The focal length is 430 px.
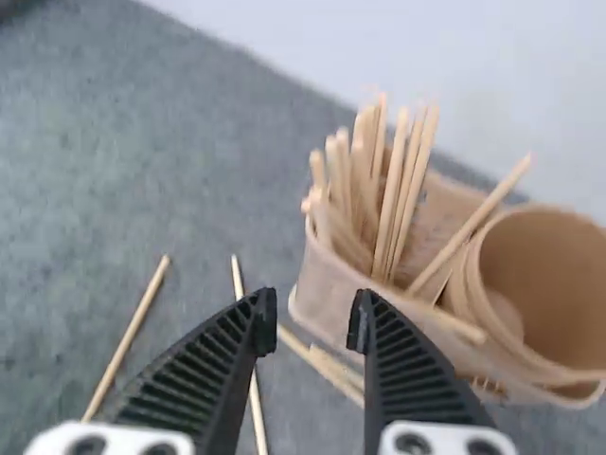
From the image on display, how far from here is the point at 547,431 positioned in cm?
32.5

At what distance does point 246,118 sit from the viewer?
0.407m

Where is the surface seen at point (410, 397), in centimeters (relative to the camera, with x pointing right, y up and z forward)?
(2.0, -3.4, 8.7)

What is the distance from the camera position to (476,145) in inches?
15.48

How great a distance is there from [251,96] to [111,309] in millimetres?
232

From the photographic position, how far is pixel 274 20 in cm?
39.1

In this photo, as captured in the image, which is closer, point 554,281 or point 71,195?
point 554,281

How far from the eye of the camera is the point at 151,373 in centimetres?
9.0

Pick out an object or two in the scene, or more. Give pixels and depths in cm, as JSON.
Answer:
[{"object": "paper cup", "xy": [540, 275], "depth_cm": 22.7}, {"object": "pale basket", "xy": [327, 285], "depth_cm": 23.9}]

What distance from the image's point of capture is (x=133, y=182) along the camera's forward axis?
36.5 centimetres

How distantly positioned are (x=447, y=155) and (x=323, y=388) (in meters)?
0.246

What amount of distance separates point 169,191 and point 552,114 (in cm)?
31.3

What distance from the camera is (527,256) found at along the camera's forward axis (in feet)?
0.734

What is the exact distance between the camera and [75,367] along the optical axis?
302 mm

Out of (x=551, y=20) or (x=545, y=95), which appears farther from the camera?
(x=545, y=95)

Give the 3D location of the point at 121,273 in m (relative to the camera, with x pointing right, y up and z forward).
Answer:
(-0.148, -0.035, 0.332)

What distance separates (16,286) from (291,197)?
0.727ft

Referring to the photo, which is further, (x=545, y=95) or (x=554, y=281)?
(x=545, y=95)
